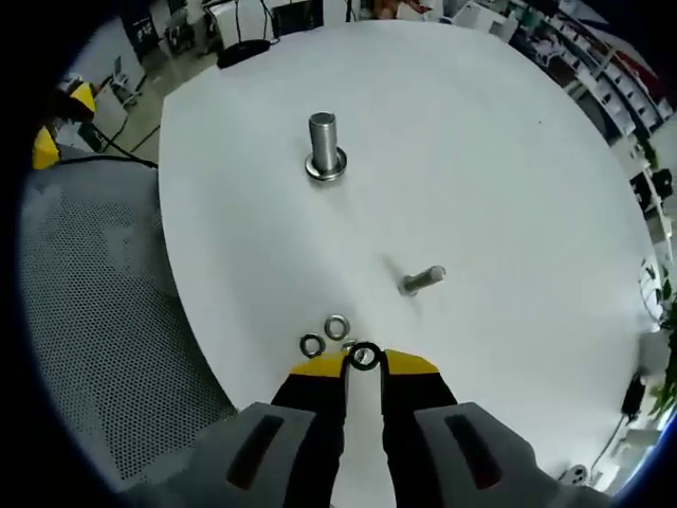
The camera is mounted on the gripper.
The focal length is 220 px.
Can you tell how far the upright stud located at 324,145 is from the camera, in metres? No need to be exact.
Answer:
About 0.15 m.
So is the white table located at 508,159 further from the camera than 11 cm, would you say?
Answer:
Yes.
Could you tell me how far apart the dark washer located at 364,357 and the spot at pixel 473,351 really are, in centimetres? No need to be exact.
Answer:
About 11 cm.
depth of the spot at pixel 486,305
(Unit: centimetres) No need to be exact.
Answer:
About 17 cm.
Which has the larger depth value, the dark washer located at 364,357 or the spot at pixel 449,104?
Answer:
The spot at pixel 449,104.
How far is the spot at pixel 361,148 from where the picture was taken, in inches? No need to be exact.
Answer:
About 8 in.
